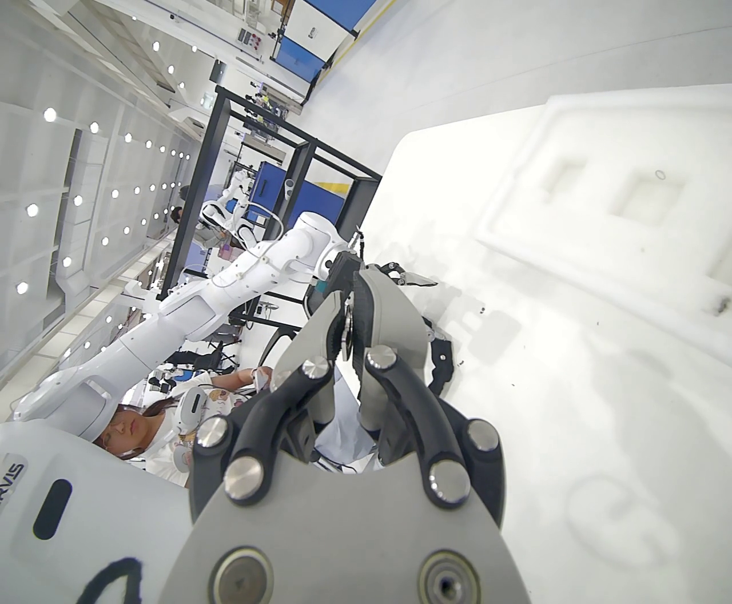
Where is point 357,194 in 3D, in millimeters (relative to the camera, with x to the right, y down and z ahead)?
(-1, -459, 1329)

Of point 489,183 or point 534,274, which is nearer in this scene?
point 534,274

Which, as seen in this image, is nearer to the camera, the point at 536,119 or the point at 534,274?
the point at 534,274

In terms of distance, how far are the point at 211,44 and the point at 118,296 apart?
445.6 centimetres

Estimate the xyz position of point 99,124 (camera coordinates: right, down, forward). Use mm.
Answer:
(-3740, -2386, 3669)

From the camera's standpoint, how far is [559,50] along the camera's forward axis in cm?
102.2

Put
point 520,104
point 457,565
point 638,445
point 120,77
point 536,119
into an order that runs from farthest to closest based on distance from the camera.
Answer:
point 120,77, point 520,104, point 536,119, point 638,445, point 457,565

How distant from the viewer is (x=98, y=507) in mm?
284

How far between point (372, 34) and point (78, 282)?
5.852 metres

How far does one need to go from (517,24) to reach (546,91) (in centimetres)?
56.5

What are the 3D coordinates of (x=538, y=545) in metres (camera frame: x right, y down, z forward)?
(0.184, 0.260, 0.248)

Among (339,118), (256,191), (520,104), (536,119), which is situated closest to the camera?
(536,119)

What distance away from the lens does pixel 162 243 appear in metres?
5.470

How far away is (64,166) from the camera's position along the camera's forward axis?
131.70 inches

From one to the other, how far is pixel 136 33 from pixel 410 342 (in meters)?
5.891

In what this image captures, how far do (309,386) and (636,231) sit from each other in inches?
12.76

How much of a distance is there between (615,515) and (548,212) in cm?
30.6

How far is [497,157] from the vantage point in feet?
1.407

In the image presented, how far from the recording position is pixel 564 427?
0.265 m

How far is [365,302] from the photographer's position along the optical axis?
0.110m

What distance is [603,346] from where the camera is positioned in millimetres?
256

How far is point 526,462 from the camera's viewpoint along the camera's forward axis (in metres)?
0.284

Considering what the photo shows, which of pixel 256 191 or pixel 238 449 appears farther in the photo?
pixel 256 191
